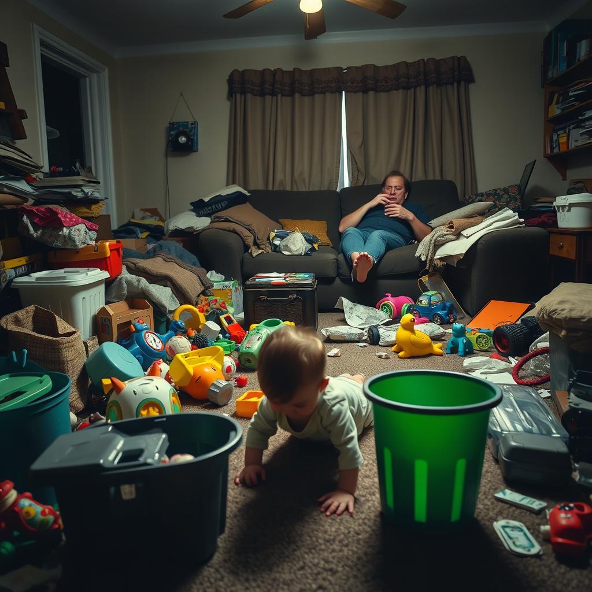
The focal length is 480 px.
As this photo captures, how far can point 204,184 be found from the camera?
4555 mm

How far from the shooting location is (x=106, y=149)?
4.39 metres

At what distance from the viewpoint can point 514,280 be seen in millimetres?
2826

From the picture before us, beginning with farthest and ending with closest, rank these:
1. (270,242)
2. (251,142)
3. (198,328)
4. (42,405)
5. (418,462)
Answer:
(251,142), (270,242), (198,328), (42,405), (418,462)

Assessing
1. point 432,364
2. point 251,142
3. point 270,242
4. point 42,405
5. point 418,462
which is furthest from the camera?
point 251,142

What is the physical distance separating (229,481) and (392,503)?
431 mm

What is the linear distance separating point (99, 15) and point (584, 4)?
12.0ft

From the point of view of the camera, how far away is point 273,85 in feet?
14.0

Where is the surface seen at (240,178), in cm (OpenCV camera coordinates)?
(-50, -107, 437)

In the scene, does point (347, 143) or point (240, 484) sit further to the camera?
point (347, 143)

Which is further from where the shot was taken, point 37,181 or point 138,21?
point 138,21

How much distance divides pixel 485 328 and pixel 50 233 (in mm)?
2210

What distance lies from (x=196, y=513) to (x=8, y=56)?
3318 mm

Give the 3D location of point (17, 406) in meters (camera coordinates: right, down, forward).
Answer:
(-0.64, 0.25, 1.10)

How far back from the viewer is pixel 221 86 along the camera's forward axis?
14.5 ft

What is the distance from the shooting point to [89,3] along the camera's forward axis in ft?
11.5

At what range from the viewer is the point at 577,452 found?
117 centimetres

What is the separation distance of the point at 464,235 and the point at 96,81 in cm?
346

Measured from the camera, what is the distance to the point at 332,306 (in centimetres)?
330

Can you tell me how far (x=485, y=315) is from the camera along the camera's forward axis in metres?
2.66

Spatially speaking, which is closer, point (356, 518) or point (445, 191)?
point (356, 518)

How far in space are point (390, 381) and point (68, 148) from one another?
471 cm

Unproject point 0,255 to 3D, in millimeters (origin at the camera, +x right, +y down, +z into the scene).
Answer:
(-1191, -165, 1940)
